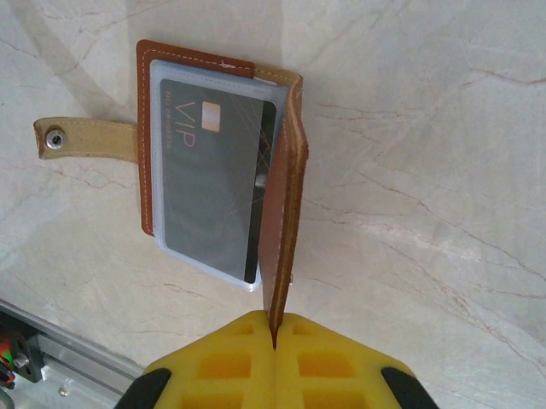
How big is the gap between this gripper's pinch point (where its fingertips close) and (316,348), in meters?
0.02

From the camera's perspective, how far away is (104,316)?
0.838ft

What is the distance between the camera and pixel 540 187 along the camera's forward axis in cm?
11.8

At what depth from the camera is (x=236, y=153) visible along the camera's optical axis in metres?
0.14

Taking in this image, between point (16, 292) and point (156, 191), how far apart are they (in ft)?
0.74

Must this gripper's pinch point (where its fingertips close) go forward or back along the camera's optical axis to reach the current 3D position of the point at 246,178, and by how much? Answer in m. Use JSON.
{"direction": "forward", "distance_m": 0.048}

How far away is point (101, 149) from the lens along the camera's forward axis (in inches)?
7.07

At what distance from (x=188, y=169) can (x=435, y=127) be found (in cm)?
10.3

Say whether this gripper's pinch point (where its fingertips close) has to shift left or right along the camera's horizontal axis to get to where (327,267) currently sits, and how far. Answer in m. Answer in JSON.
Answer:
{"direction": "right", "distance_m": 0.027}

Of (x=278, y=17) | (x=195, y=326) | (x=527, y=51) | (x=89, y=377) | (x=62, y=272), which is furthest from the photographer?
(x=89, y=377)

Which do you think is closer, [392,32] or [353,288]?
[392,32]

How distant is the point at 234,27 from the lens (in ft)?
0.45

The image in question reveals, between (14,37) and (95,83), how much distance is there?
0.189 feet

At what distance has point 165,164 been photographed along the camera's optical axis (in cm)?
15.8

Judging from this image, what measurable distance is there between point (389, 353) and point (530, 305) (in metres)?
0.07

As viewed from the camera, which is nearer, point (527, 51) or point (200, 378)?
point (200, 378)

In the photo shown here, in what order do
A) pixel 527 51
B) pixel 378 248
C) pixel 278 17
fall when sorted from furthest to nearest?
1. pixel 378 248
2. pixel 278 17
3. pixel 527 51

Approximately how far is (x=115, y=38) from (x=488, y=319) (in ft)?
0.70

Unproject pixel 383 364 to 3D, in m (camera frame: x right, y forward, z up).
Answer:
(0.022, 0.063, -0.030)

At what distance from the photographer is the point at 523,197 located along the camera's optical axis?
0.12m

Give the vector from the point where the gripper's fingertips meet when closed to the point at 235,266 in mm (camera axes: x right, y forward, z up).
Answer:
(-18, 69, 6)

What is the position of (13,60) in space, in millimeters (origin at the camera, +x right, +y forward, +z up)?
(-146, 190, 83)

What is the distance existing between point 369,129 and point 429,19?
0.04 m

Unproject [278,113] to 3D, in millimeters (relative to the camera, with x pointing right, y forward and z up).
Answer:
(4, 126, 35)

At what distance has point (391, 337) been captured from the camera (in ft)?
0.54

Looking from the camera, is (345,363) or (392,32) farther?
(392,32)

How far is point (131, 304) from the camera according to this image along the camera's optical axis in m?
0.24
